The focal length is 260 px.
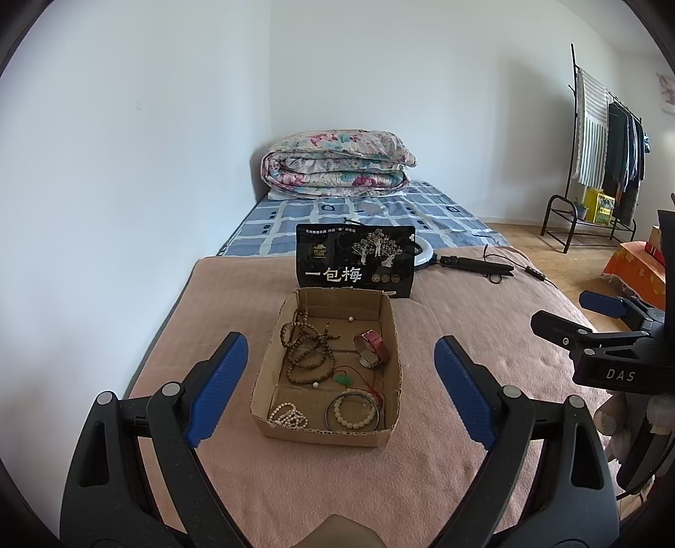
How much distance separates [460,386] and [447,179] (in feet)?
6.22

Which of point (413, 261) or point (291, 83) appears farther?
point (291, 83)

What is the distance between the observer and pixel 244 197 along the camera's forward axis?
1053 millimetres

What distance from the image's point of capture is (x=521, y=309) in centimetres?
47.8

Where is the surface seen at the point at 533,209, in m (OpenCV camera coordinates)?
(1.747, -0.506, 1.809)

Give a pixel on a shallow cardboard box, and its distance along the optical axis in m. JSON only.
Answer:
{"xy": [390, 325], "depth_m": 0.398}

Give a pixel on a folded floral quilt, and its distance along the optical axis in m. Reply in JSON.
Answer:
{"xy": [338, 165], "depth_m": 1.173}

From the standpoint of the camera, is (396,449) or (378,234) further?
(378,234)

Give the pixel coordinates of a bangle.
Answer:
[355,412]

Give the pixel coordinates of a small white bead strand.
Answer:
(287, 415)

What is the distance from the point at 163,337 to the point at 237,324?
0.527 ft

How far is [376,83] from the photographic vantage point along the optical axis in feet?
4.46

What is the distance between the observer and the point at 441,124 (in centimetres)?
149.7

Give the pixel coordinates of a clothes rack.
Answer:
(603, 148)

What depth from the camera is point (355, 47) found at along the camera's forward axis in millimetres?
1226

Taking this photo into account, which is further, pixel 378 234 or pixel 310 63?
pixel 310 63

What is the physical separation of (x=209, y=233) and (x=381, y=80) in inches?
55.95

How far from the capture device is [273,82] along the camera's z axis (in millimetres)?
1313

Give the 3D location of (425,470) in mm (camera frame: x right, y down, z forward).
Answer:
(106, 248, 230)

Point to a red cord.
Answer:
[345,380]

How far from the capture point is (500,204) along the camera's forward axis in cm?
179.4

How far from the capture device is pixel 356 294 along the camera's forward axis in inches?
18.08

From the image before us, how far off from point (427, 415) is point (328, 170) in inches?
43.77
